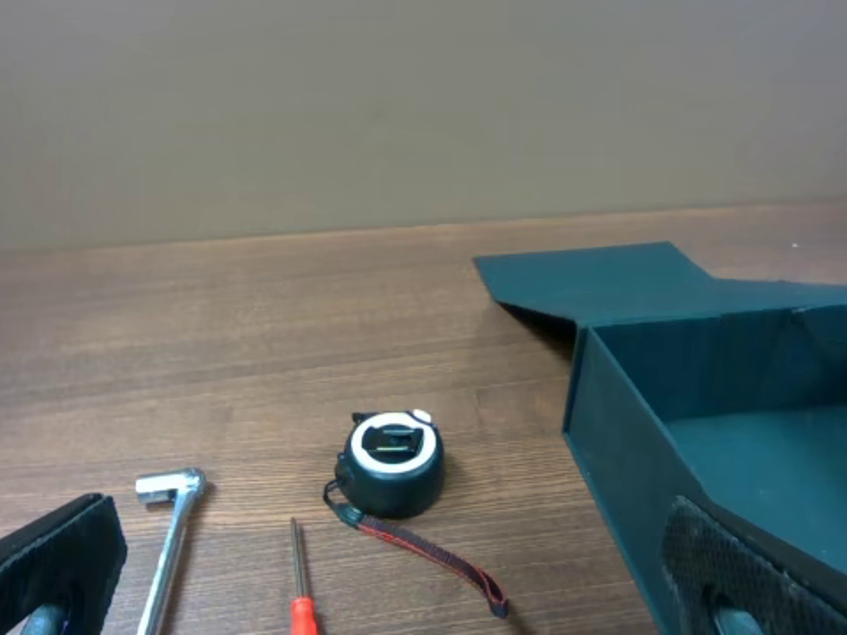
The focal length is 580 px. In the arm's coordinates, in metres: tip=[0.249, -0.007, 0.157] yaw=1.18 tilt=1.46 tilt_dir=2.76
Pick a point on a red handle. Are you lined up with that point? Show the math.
Red handle: at (302, 602)
Where the gripper would land if it went straight down: below the picture
Gap right in the picture ≈ -0.045 m
Gap up in the picture ≈ 0.081 m
Picture right, in the arm's axes = (cos(yaw), sin(yaw)) = (cos(1.18), sin(1.18)) = (0.381, 0.925)
Picture up, in the arm's axes = (-sin(yaw), cos(yaw)) = (-0.925, 0.381)
Move = gap right × picture right + gap up × picture up = -0.045 × (0.381, 0.925) + 0.081 × (-0.925, 0.381) = (-0.092, -0.011) m
Goal = tip + move = (0.249, -0.007) + (-0.092, -0.011) = (0.157, -0.018) m
Distance to move = √((-0.092)² + (-0.011)²) = 0.093 m
Lined up (within 0.02 m)? 0.093 ≥ 0.02, so no
